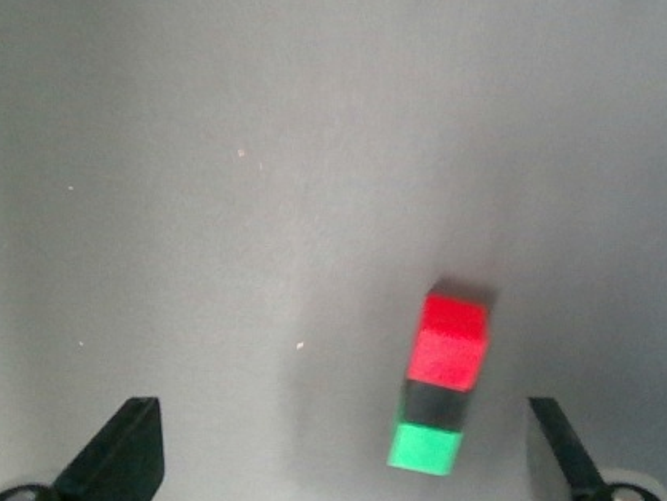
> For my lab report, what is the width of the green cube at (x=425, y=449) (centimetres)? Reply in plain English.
The span of the green cube at (x=425, y=449) from edge to edge is 3.9 cm.
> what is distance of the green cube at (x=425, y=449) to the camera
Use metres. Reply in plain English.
The range from the camera to the green cube at (x=425, y=449) is 0.374 m.
